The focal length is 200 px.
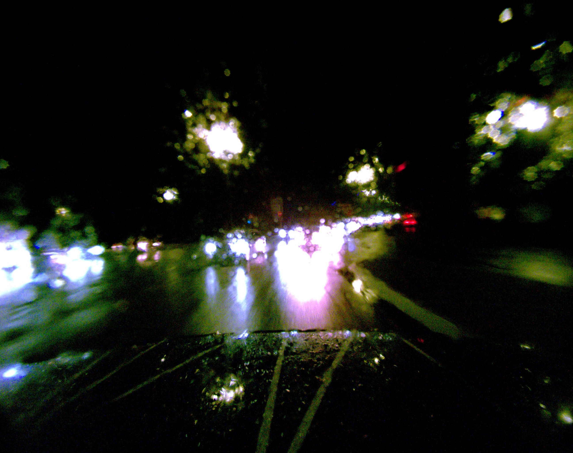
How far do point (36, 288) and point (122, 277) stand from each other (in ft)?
7.16

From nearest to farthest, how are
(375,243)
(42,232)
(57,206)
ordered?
(375,243), (42,232), (57,206)

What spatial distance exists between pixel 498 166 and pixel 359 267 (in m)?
28.9

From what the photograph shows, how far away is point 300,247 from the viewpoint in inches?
584

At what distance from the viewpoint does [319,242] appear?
14.4 m

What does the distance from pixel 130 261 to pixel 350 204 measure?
24.1m

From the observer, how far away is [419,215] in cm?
6252

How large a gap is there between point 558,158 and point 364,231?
20.2 metres

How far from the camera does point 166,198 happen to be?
1523 inches

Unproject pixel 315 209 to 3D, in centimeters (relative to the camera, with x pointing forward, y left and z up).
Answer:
(7022, -975, 664)

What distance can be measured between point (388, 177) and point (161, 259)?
13.1 meters

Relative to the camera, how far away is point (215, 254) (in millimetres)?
8983

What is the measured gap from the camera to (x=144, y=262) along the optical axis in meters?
11.7

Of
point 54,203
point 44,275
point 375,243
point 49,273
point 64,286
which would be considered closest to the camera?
point 64,286

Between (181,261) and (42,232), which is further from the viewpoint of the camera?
(42,232)

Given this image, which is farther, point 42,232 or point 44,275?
point 42,232

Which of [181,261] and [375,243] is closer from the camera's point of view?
[181,261]

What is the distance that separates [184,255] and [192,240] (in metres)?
24.2

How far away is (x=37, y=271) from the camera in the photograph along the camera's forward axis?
1087 centimetres

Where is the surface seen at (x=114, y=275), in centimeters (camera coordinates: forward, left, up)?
(811, 699, -188)

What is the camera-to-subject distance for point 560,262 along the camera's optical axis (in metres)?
6.66

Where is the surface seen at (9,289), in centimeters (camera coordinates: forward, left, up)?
(659, 911, -199)

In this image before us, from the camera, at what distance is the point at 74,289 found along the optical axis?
617cm
